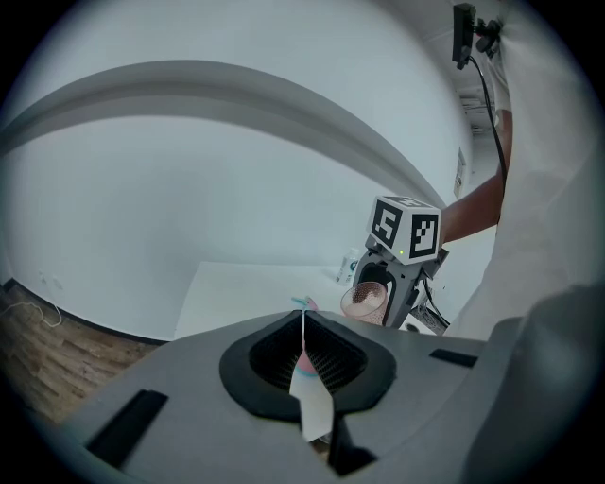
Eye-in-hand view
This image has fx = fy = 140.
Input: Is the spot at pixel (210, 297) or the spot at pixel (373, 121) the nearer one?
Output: The spot at pixel (210, 297).
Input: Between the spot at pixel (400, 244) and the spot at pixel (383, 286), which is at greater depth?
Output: The spot at pixel (383, 286).
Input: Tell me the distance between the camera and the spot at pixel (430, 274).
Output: About 16.1cm.
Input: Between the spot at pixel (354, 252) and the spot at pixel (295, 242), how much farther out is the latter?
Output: About 9.7cm.
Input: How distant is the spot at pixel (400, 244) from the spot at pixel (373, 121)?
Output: About 65.3cm.
